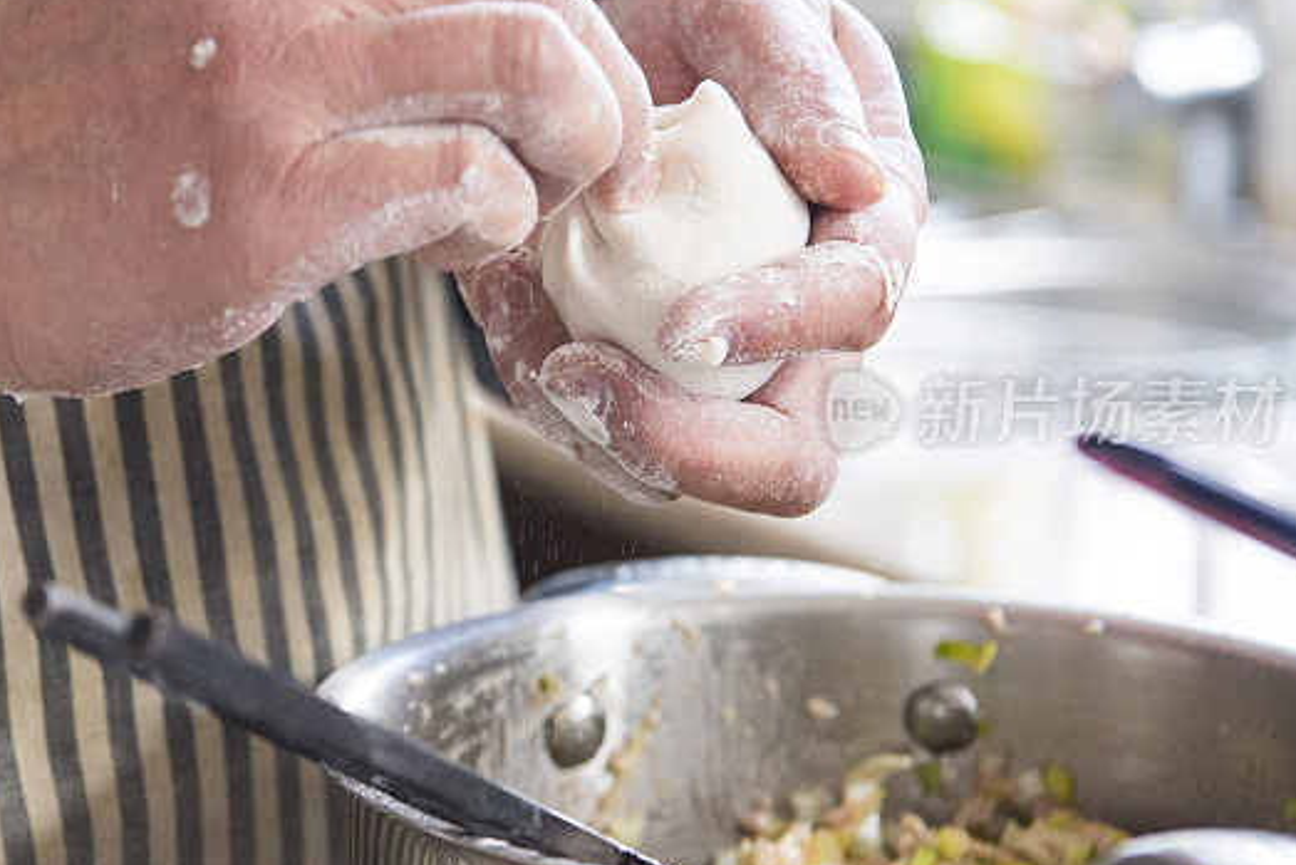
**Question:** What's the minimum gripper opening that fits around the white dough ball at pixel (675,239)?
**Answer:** Approx. 1.9 inches.

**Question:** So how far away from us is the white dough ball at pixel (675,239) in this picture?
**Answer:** Approx. 24.0 inches.

